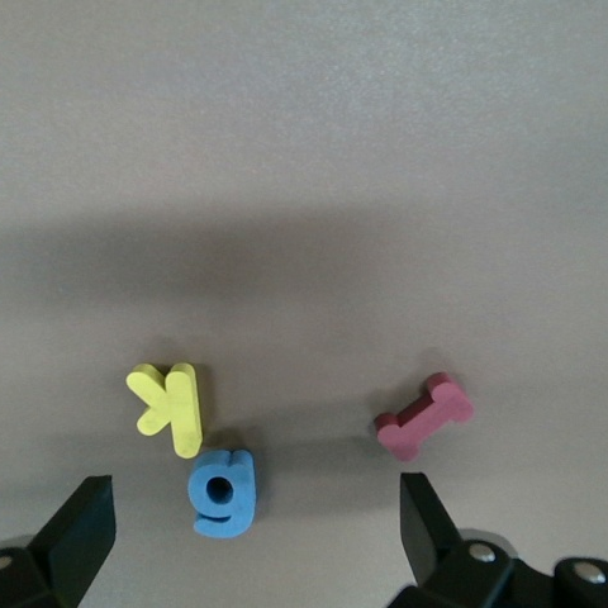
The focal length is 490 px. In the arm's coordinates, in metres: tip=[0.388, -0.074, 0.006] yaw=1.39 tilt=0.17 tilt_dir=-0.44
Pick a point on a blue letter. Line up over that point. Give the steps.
Blue letter: at (223, 493)
Where the gripper would land: (260, 461)
Gap right in the picture ~ -0.014 m
Gap up in the picture ~ -0.013 m
Picture right, in the arm's axes = (cos(yaw), sin(yaw)) = (cos(1.39), sin(1.39)) = (0.180, 0.984)
Picture up, in the arm's axes = (-sin(yaw), cos(yaw)) = (-0.984, 0.180)
Move = gap right * picture right + gap up * picture up = -0.014 * (0.180, 0.984) + (-0.013) * (-0.984, 0.180) = (0.010, -0.016) m
Goal = tip + move = (0.388, -0.074) + (0.010, -0.016) = (0.398, -0.090) m
Distance to move = sqrt(0.010**2 + (-0.016)**2) = 0.019 m
Lined up before the move (within 0.02 m)? 0.019 < 0.02, so yes
